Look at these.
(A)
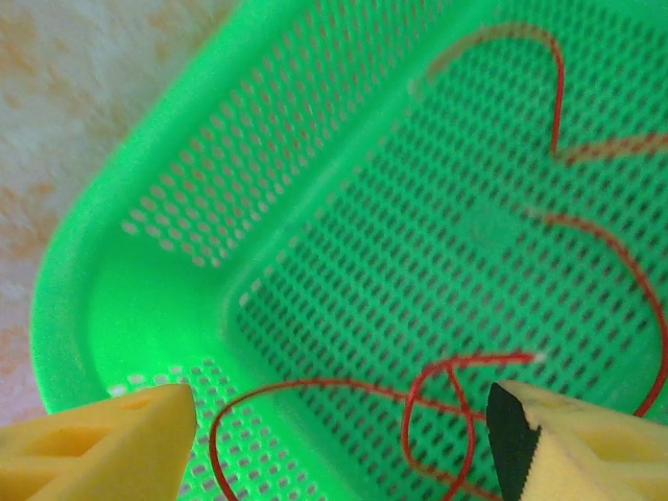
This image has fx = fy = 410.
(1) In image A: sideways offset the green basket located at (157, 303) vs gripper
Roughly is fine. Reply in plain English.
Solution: Roughly 4 inches left.
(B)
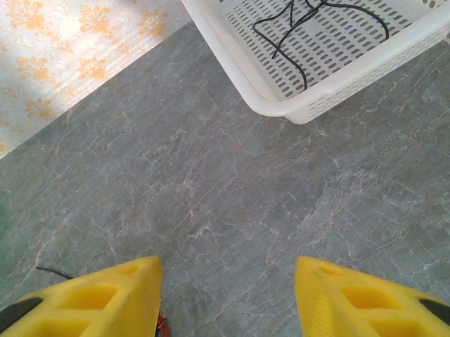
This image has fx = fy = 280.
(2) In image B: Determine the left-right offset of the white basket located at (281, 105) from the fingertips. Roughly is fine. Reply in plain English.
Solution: That's 2 inches right.
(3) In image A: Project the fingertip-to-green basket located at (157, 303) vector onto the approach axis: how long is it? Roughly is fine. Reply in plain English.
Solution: 4 inches forward.
